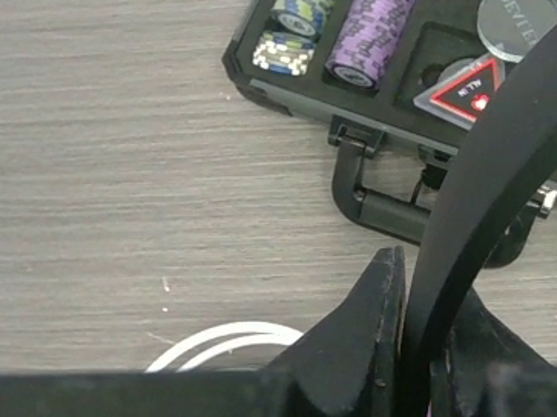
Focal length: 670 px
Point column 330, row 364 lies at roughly 8 cm from the camera.
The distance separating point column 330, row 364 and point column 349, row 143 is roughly 37 cm.
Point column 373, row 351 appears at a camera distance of 8 cm.
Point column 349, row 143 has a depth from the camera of 44 cm.
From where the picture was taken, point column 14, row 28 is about 58 cm away.
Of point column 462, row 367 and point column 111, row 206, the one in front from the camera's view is point column 462, row 367.
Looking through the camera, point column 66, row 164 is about 54 cm away.
